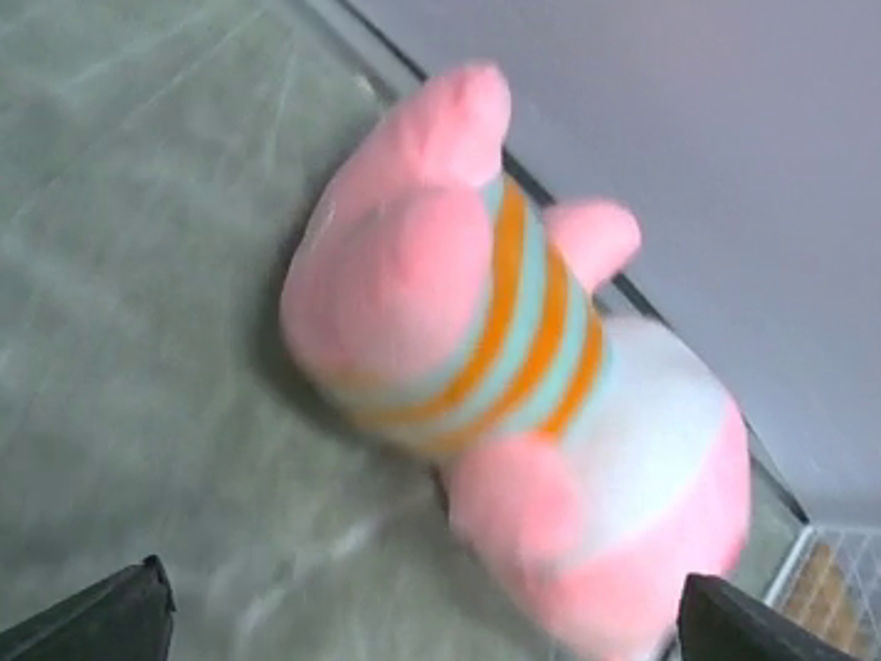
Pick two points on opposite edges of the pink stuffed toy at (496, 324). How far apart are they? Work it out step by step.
True span ~ 15.7 cm
Endpoints: (346, 162), (725, 571)
Apparent span = sqrt((725 - 346)**2 + (571 - 162)**2) = 558 px
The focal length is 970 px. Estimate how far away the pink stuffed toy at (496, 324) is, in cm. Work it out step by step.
Depth = focal length * true span / apparent span = 970 * 15.7 / 558 = 27.3 cm
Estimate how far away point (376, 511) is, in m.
0.303
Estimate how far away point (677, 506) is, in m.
0.267
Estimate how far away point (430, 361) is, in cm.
22.7
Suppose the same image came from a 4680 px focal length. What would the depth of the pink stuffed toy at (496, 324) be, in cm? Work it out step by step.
Depth = focal length * true span / apparent span = 4680 * 15.7 / 558 = 131.7 cm
